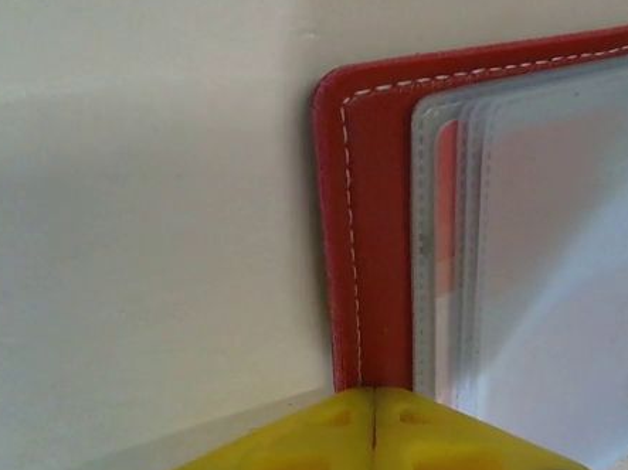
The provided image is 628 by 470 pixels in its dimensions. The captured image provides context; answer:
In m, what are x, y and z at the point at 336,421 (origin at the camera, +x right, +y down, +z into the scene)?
(0.003, 0.027, 0.081)

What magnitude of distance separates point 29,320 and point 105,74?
0.031 meters

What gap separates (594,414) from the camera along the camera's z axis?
0.376 ft

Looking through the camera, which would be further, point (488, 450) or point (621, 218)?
point (621, 218)

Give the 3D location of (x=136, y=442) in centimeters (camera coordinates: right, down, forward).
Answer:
(-2.5, 2.9, 8.3)

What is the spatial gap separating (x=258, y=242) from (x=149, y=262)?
14 millimetres

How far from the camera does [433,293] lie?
0.084m

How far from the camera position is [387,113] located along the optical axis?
7.1cm

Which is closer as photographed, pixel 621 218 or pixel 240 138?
pixel 240 138

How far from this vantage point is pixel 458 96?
73 millimetres

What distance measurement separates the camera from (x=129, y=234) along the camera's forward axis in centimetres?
7.0

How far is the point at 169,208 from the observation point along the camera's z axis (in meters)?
0.070

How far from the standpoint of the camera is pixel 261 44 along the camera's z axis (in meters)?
0.066

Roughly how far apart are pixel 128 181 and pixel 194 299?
1.9 centimetres

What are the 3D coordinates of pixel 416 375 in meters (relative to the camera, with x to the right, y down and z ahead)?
(0.017, 0.023, 0.090)

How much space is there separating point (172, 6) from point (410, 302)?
5.1cm

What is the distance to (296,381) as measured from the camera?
90 millimetres

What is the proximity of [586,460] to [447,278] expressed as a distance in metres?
0.070

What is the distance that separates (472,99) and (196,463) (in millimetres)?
58

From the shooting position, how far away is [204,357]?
8.1 centimetres
